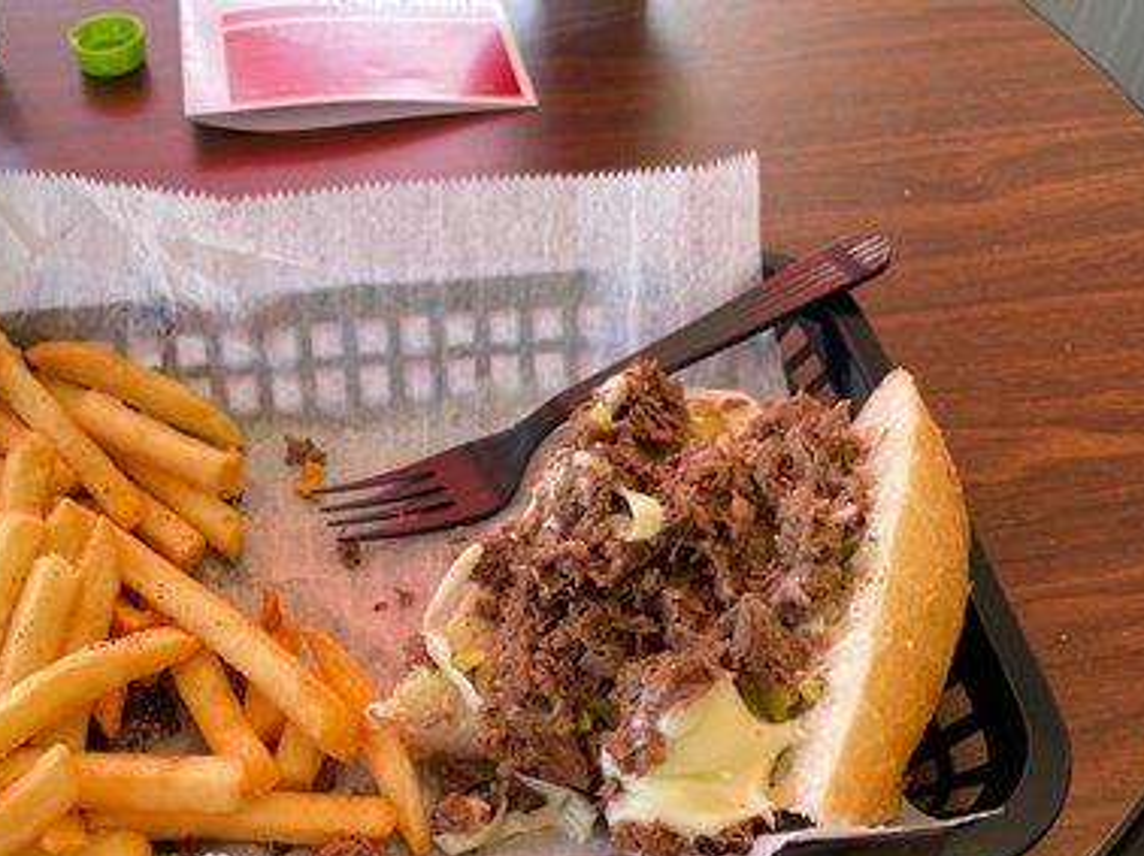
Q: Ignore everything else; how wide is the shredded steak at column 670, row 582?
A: 7.4 centimeters
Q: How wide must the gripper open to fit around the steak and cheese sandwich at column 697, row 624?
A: 13.0 centimeters
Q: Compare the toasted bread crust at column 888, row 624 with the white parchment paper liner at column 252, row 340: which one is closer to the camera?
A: the toasted bread crust
